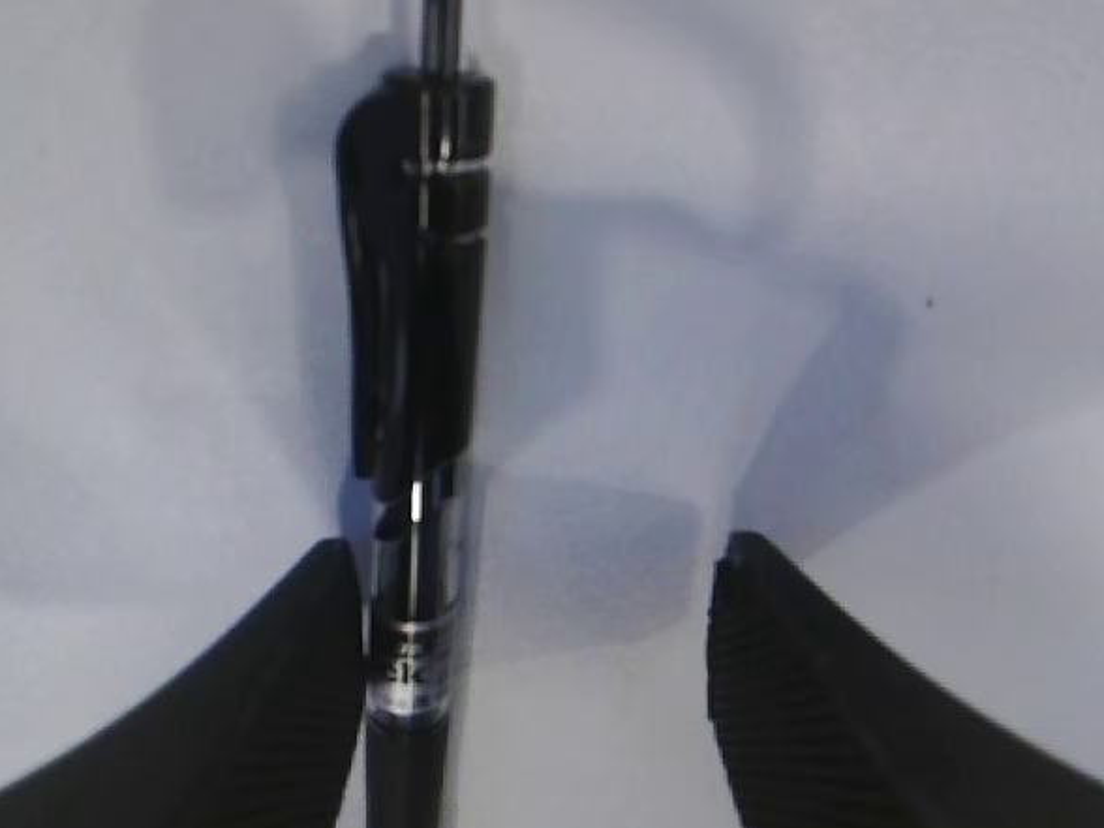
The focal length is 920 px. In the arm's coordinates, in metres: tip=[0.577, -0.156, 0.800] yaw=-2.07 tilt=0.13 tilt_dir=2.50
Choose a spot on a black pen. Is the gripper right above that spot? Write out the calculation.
Black pen: pixel (412, 151)
Where the gripper would land: (529, 551)
Gap right in the picture ≈ -0.012 m
Gap up in the picture ≈ 0.056 m
Picture right, in the arm's axes = (cos(yaw), sin(yaw)) = (cos(-2.07), sin(-2.07)) = (-0.479, -0.878)
Picture up, in the arm's axes = (-sin(yaw), cos(yaw)) = (0.878, -0.479)
Move = gap right × picture right + gap up × picture up = -0.012 × (-0.479, -0.878) + 0.056 × (0.878, -0.479) = (0.055, -0.016) m
New position = tip + move = (0.577, -0.156) + (0.055, -0.016) = (0.632, -0.172) m
Length of the move = √(0.055² + (-0.016)²) = 0.057 m
Lined up (within 0.02 m)? 0.057 ≥ 0.02, so no
